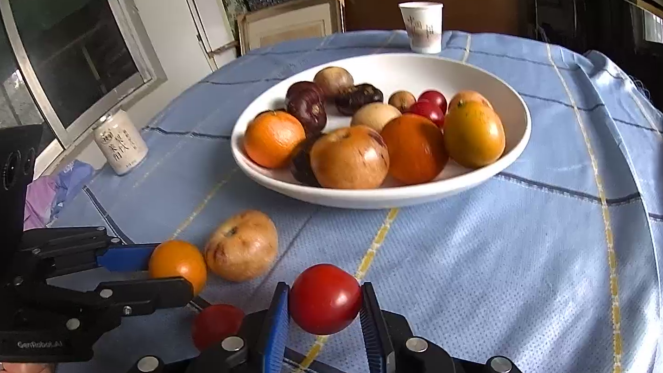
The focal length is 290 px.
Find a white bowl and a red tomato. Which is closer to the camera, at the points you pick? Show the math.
White bowl: pixel (516, 135), depth ≈ 16.3 cm
Red tomato: pixel (325, 299), depth ≈ 10.6 cm
Depths: 10.6 < 16.3
Closer to the camera: red tomato
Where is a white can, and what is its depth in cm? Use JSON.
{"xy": [120, 142], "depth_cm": 31.3}
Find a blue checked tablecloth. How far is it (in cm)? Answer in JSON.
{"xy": [533, 264], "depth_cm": 13.1}
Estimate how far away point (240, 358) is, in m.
0.073
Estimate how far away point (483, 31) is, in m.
0.861
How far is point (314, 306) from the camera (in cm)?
10.6
